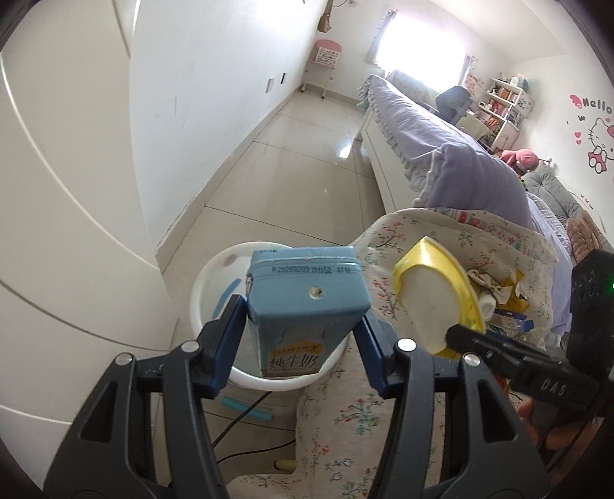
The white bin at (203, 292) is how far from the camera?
The range from the camera to the white bin at (203, 292) is 25.5 centimetres.
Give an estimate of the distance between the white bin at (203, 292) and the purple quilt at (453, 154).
The straight-line distance between the white bin at (203, 292) and the purple quilt at (453, 154) is 44.1 centimetres.
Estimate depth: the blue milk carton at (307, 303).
In this image, the depth of the blue milk carton at (307, 303) is roughly 9.1 centimetres.
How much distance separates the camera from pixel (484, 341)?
Pixel (484, 341) has a depth from the camera of 10.9 centimetres.
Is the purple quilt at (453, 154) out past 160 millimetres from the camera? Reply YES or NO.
YES
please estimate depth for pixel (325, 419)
From where the picture was taken, pixel (325, 419) is about 19.7 centimetres away.
